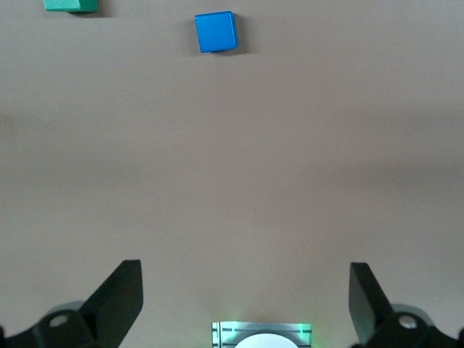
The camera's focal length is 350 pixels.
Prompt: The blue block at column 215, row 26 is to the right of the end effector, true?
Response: Nope.

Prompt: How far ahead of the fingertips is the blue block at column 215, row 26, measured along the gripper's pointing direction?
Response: Approx. 0.334 m.

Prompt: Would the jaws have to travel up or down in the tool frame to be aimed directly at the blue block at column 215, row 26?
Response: Up.

